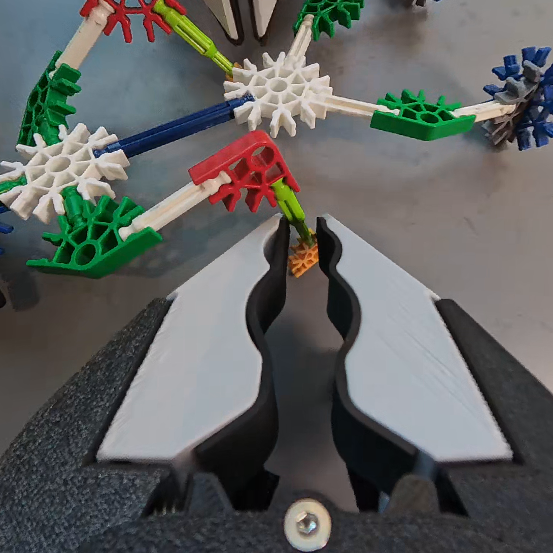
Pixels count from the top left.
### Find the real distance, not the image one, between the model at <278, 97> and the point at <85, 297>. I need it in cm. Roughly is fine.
10

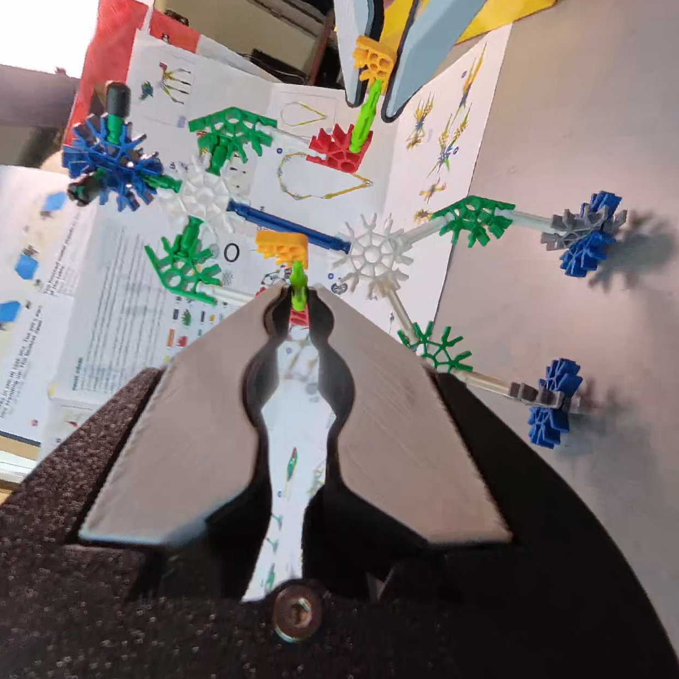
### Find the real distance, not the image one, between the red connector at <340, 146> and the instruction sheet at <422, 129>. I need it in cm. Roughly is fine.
30

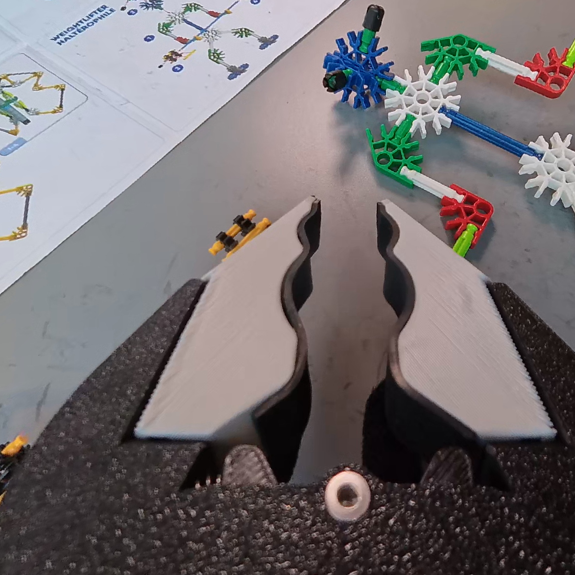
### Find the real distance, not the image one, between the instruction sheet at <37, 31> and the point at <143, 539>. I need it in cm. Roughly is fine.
33

